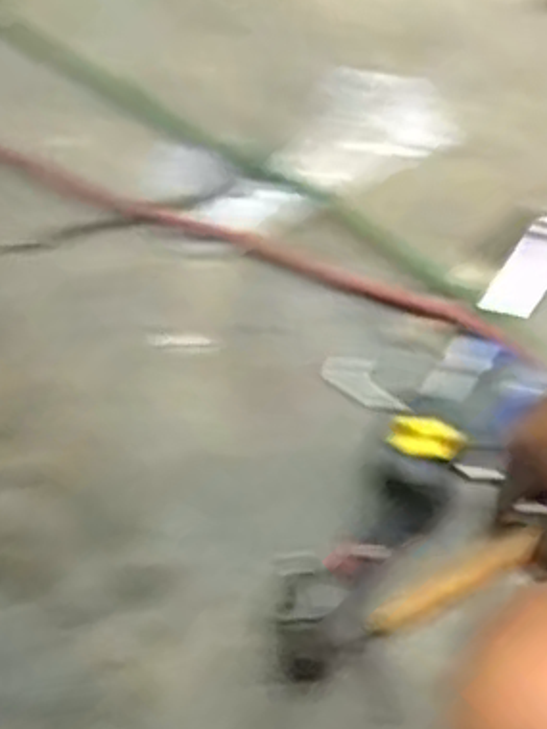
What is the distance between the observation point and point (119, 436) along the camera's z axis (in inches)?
38.04

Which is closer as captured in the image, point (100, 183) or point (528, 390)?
point (528, 390)

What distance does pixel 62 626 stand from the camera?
2.933ft

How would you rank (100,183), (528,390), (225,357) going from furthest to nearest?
(100,183) → (225,357) → (528,390)

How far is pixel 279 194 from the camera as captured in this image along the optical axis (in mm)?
1061

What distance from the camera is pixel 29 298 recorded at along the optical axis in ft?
3.318

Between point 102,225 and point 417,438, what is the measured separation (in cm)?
40.7

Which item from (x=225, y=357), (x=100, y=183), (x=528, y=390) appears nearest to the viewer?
(x=528, y=390)

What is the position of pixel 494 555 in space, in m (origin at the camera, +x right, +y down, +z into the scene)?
(0.119, 0.103, 0.575)

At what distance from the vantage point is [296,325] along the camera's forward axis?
1019mm

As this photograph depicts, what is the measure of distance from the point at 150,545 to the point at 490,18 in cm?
71.6

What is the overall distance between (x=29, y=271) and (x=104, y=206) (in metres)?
0.106

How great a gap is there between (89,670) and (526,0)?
85.7cm

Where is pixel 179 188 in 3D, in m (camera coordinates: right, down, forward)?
(-0.095, -0.178, 1.080)

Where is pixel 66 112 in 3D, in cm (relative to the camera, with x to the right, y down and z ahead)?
(-21.6, -26.4, 111.8)

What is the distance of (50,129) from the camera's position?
1.102 metres

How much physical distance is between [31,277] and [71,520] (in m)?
0.240

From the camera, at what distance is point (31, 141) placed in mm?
1092

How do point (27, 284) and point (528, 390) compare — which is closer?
point (528, 390)

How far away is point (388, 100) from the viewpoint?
1121 millimetres

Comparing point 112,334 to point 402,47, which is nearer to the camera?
point 112,334

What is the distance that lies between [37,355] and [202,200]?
0.229 m

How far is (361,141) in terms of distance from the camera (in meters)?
1.096
